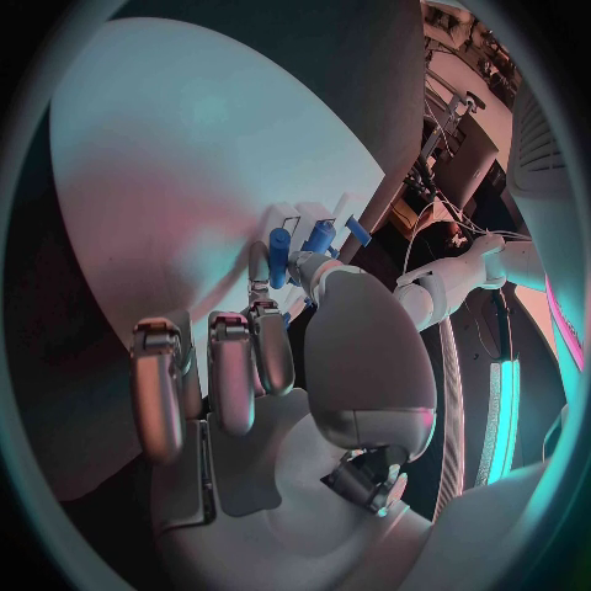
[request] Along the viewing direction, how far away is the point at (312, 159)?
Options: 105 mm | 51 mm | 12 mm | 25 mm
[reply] 105 mm
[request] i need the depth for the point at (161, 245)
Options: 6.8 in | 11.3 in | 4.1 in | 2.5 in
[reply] 2.5 in
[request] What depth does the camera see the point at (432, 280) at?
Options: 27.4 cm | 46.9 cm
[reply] 27.4 cm
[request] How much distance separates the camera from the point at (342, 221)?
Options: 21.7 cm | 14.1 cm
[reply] 21.7 cm
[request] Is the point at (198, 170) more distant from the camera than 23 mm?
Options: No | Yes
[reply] Yes
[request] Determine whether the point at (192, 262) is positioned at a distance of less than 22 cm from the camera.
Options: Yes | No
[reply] Yes
